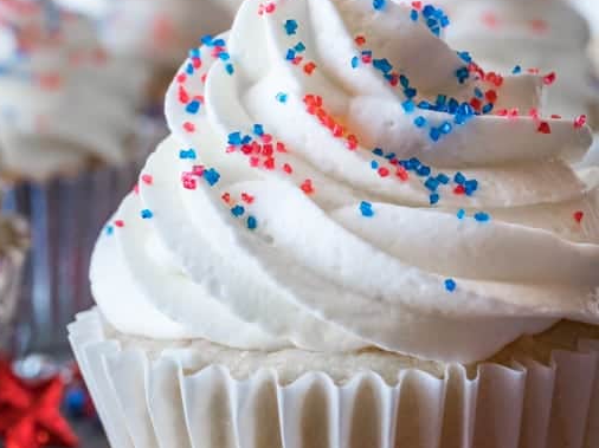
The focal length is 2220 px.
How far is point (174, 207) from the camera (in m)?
0.345
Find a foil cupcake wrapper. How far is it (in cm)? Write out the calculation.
Location: (66, 244)
Edge pixels: (19, 355), (147, 121)
Apparent span = sqrt((147 - 19)^2 + (355 - 121)^2) = 267 px
Real span: about 5.7 cm
Depth = focal length * real span / apparent span = 2220 * 5.7 / 267 = 47.4 cm
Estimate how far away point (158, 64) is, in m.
0.517
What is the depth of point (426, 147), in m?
0.341
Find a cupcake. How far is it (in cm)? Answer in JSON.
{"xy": [34, 116], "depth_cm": 46.5}
